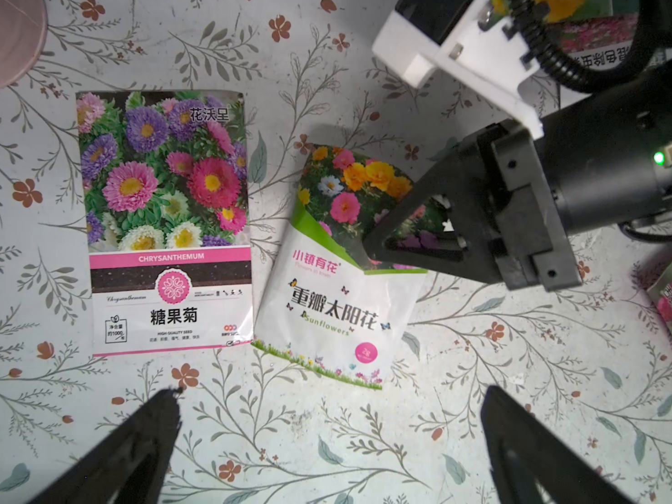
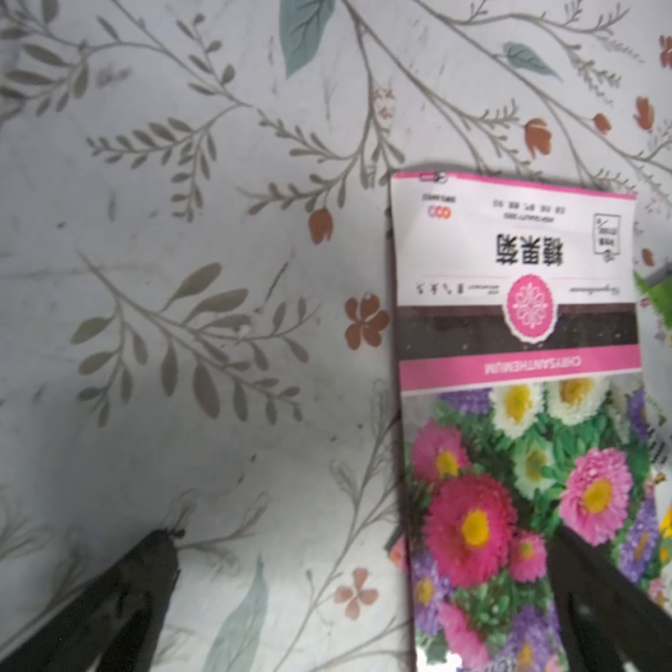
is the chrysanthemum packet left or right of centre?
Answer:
right
